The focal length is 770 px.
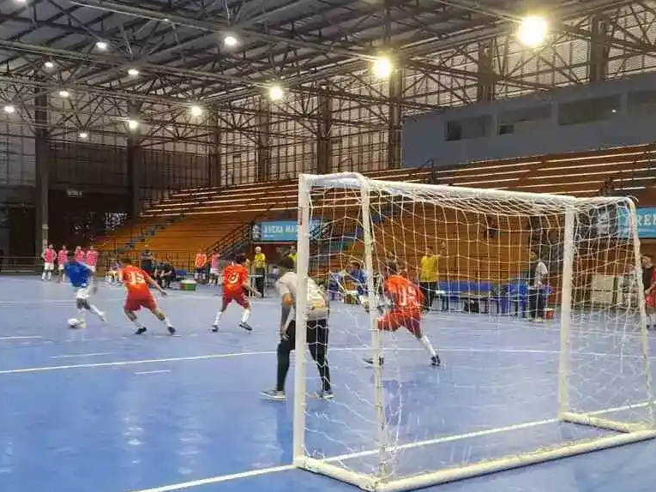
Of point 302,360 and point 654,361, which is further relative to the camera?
point 654,361

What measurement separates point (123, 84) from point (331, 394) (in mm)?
33572

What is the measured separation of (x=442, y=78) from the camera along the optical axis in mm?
41330

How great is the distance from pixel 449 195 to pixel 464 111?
2965cm

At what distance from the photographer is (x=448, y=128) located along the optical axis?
3679 centimetres

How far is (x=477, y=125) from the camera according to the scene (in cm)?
3600

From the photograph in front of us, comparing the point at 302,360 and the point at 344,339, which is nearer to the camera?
the point at 302,360

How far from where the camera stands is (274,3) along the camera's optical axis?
83.8 feet

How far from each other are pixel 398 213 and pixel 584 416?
47.8 ft

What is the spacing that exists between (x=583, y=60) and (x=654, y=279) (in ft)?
67.2

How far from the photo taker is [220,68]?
3217 cm

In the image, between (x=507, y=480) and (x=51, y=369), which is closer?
(x=507, y=480)

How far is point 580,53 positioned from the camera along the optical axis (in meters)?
36.4

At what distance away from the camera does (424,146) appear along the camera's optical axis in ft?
123

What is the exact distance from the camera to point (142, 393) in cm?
908

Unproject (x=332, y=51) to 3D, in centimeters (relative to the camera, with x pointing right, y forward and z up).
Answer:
(13, 2404, 601)

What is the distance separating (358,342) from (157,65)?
15.6m

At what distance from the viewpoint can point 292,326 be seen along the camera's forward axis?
28.0 feet

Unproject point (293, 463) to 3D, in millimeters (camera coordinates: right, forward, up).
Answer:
(-276, 6170, -1739)

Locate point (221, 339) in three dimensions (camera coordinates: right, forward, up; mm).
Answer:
(-2029, 14691, -1790)

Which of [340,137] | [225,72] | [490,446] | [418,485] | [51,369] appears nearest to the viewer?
[418,485]

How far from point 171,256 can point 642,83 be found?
75.6 feet

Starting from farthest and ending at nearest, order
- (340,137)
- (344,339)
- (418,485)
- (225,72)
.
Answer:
(340,137)
(225,72)
(344,339)
(418,485)
